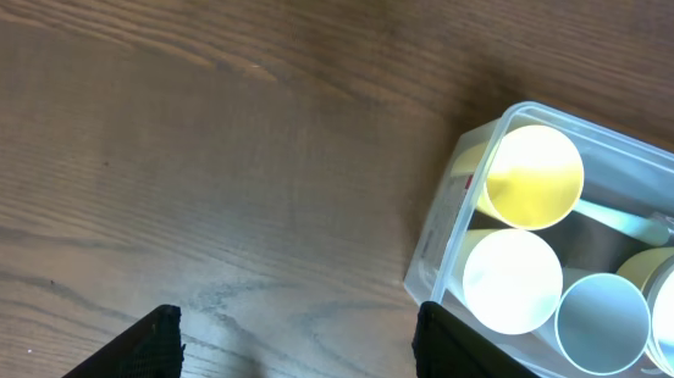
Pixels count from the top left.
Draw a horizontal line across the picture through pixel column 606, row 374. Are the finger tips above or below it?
above
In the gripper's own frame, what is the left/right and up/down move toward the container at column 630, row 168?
28.2 cm right / 6.0 cm down
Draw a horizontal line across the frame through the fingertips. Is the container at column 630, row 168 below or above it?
above
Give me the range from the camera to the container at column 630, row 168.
32.4 cm
